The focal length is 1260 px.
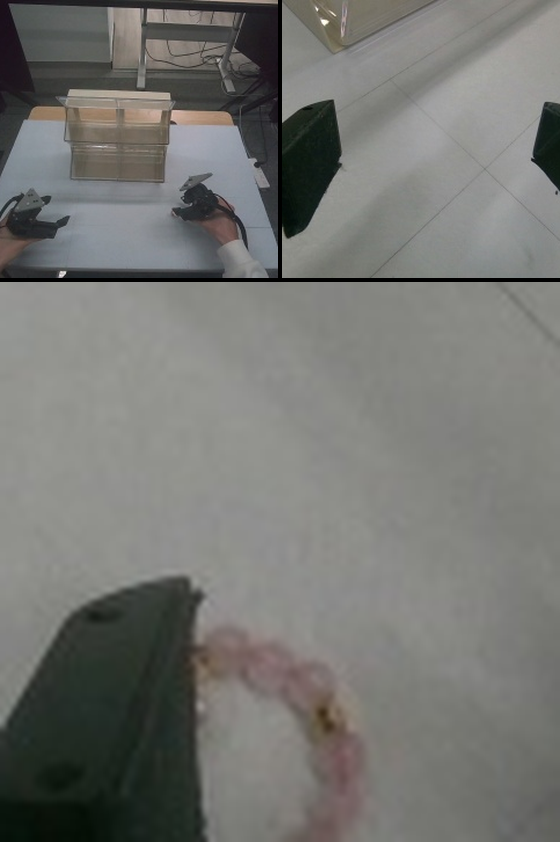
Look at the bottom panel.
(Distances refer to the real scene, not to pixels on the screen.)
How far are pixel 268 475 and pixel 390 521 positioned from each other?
0.013 meters

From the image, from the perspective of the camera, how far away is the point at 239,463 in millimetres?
129

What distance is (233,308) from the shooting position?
0.438 ft

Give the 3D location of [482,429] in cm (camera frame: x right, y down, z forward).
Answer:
(2.1, -1.3, 12.8)

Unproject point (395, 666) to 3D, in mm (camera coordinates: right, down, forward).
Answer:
(11, 10, 122)

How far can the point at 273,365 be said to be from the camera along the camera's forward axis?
132 mm

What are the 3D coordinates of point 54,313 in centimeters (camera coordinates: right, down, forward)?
(-2.3, -2.6, 13.4)

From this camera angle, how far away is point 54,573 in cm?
12.6

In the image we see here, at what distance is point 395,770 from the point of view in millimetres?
119

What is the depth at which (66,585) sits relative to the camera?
4.95 inches

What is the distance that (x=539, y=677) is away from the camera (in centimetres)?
12.1

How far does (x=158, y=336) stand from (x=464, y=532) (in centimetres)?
3.8

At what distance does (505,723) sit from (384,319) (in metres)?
0.044

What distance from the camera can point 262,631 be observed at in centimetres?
12.4

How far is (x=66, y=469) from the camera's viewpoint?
0.129m

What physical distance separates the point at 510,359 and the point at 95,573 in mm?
48

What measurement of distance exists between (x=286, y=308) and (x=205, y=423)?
0.015 m
